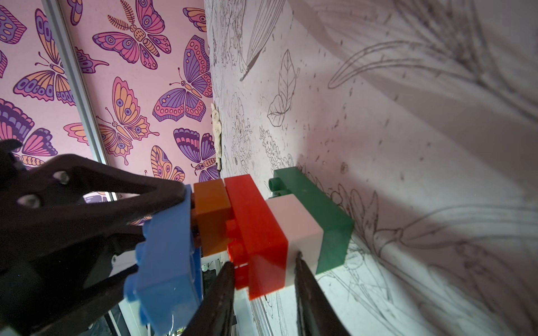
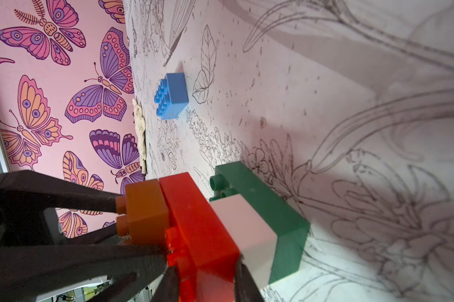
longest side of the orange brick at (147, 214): 3.3 cm
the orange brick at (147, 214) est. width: 2.1 cm
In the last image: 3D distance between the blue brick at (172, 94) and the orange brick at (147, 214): 14.8 cm
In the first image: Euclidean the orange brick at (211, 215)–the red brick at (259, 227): 2.9 cm
